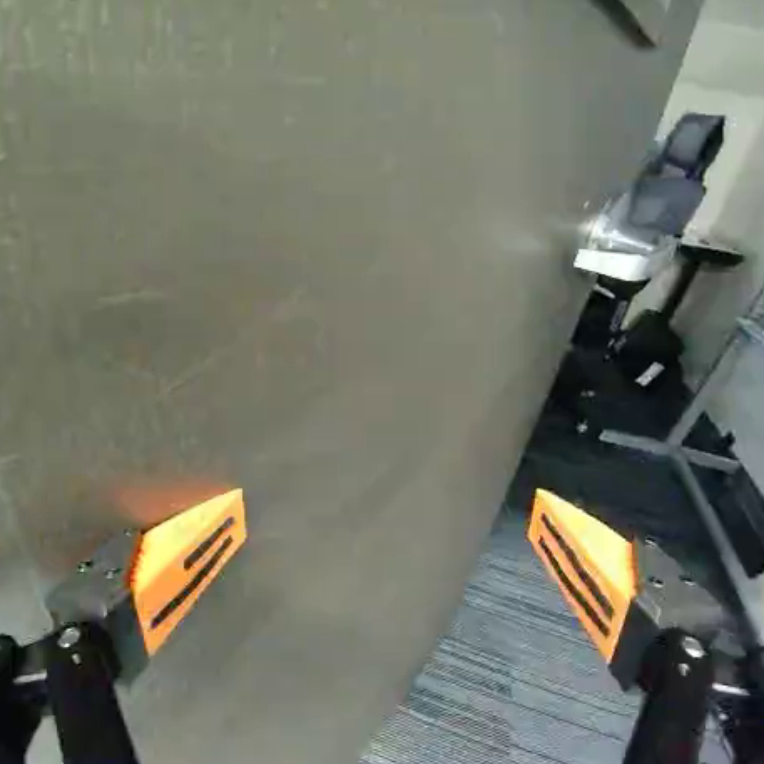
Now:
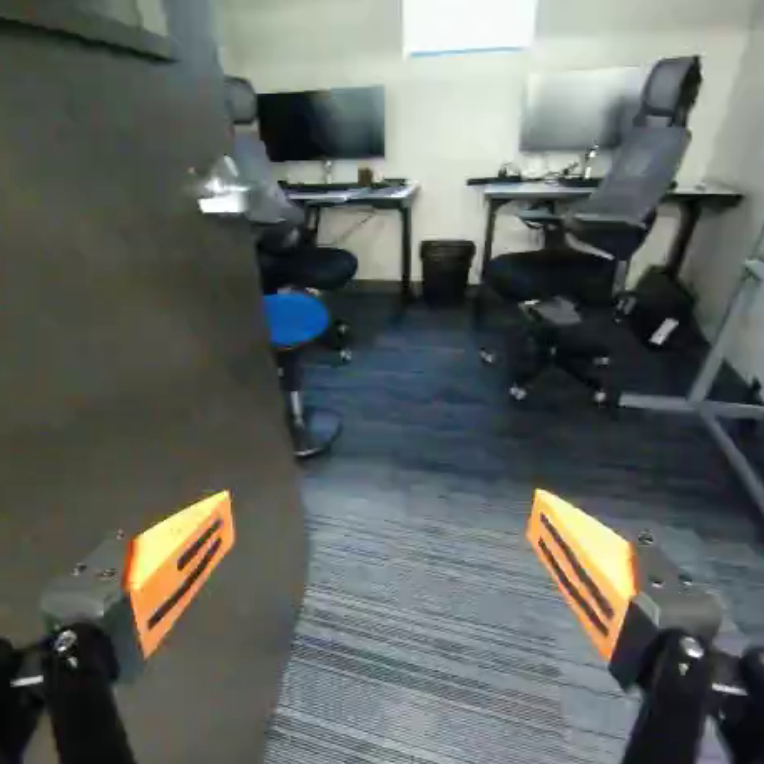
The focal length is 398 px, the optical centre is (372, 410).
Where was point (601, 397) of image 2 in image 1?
[583, 428]
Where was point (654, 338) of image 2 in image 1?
[640, 379]
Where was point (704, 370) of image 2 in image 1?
[684, 417]
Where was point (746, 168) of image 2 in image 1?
[751, 230]
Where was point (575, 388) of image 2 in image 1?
[560, 416]
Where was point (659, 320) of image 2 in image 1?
[647, 362]
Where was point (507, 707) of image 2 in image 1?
[457, 720]
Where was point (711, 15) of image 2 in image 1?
[740, 79]
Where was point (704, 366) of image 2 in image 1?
[684, 414]
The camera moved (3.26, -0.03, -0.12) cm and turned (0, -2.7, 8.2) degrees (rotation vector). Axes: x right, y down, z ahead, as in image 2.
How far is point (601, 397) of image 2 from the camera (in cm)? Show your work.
Match in image 1: (583, 428)
Lens distortion: small
With the camera's turn undone = (583, 428) rotated by (0, 2.7, -8.2) degrees = (608, 396)
Shift in x = 608 - 601 = 7 px, too small to triangulate
Estimated depth: about 180.1 cm
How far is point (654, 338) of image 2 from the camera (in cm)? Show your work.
Match in image 1: (640, 379)
Lens distortion: small
With the camera's turn undone = (640, 379) rotated by (0, 2.7, -8.2) degrees = (661, 337)
Shift in x = 661 - 654 = 7 px, too small to triangulate
Estimated depth: about 218.7 cm
